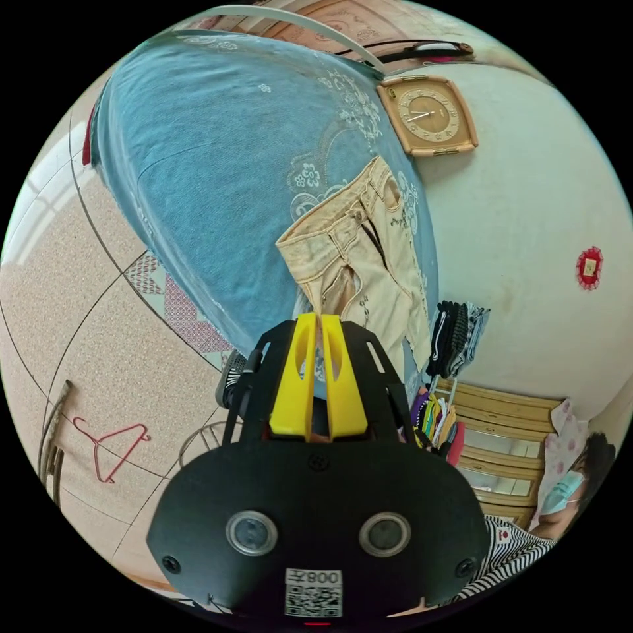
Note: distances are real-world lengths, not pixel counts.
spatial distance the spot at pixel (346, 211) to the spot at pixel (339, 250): 10.3 cm
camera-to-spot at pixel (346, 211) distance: 35.6 cm
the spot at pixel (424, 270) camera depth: 93.4 cm
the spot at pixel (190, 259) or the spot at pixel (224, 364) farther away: the spot at pixel (224, 364)
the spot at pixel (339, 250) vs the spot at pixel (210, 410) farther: the spot at pixel (210, 410)
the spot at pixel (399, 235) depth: 56.9 cm
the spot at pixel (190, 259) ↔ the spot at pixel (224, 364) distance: 80.9 cm
